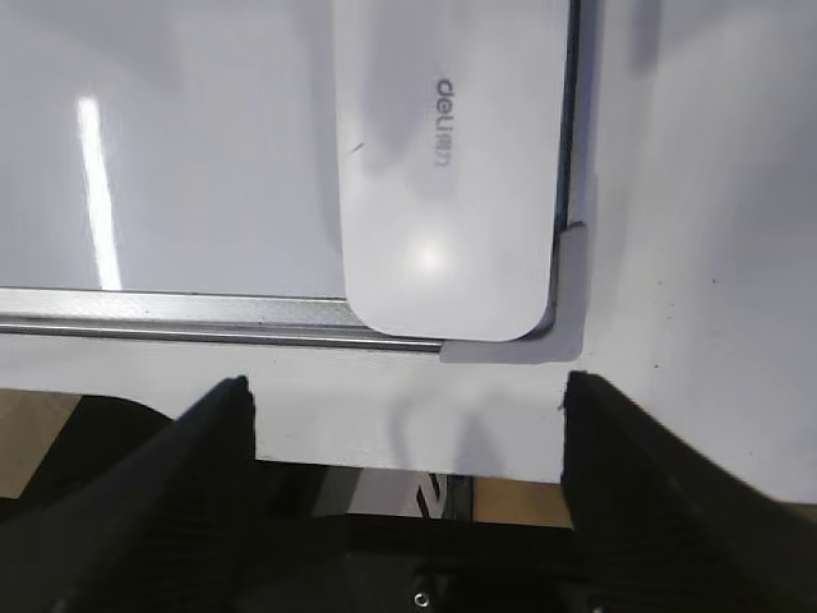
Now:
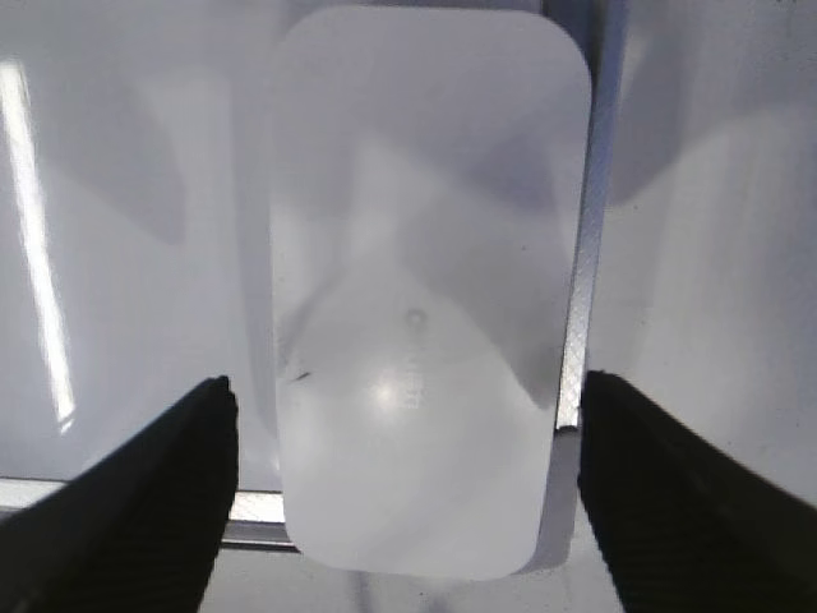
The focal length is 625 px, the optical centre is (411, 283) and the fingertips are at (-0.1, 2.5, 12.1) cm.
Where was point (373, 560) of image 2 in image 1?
[414, 319]
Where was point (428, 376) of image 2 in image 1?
[454, 139]
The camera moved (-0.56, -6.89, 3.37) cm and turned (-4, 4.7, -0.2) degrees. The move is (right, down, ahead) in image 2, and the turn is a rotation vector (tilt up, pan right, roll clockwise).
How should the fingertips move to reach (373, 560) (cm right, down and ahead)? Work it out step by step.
Same point in image 1: (414, 319)
Lens distortion: small
With the camera's turn undone = (414, 319) rotated by (4, -4.7, 0.2) degrees = (363, 275)
Disparity in y = 275 − 560 = -285 px
Pixels from centre = 275 − 283 = -8 px
Depth = (focal length × move down − pixels from centre × move ahead) / disparity = (625 × (-6.89) − (-8) × 3.37) / (-285) = (-4306.25 − (-26.96)) / (-285) = -4279.29 / (-285) = 15.0 cm
Right of the camera = (x − centre x) × depth / focal length = (373 − 411) × 15.0 / 625 = -0.9 cm
Down from the camera = (y − centre y) × depth / focal length = (560 − 283) × 15.0 / 625 = 6.6 cm
From the fingertips = (right, down, depth) − fingertips = (-0.9, 6.6, 15.0) − (-0.1, 2.5, 12.1) = (-0.8, 4.1, 2.9) cm
Between the fingers? no
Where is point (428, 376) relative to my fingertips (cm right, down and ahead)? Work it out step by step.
Same point in image 1: (454, 139)
Lens distortion: small
With the camera's turn undone = (454, 139) rotated by (4, -4.7, 0.2) degrees = (404, 93)
Disparity in y = 93 − 376 = -283 px
Pixels from centre = 93 − 283 = -190 px
Depth = (focal length × move down − pixels from centre × move ahead) / disparity = (625 × (-6.89) − (-190) × 3.37) / (-283) = (-4306.25 − (-640.3)) / (-283) = -3665.95 / (-283) = 13.0 cm
Right of the camera = (x − centre x) × depth / focal length = (428 − 411) × 13.0 / 625 = 0.4 cm
Down from the camera = (y − centre y) × depth / focal length = (376 − 283) × 13.0 / 625 = 1.9 cm
From the fingertips = (right, down, depth) − fingertips = (0.4, 1.9, 13.0) − (-0.1, 2.5, 12.1) = (0.5, -0.6, 0.9) cm
Between the fingers? maybe
